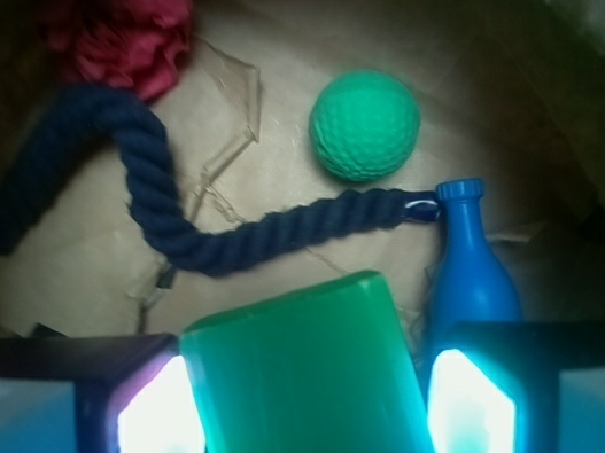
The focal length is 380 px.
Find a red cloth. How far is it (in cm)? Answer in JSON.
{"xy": [116, 24], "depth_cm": 12.9}
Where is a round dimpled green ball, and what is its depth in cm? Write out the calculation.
Position in the image: (363, 124)
Edge pixels: (364, 70), (364, 181)
Apparent span = 181 - 70 = 111 px
Real span: about 4.0 cm
Depth = focal length * real span / apparent span = 380 * 4.0 / 111 = 13.7 cm
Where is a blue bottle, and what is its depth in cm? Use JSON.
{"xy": [467, 271], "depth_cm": 13.7}
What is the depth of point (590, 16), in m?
0.081
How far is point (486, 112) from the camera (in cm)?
14.8
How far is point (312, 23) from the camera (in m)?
0.153
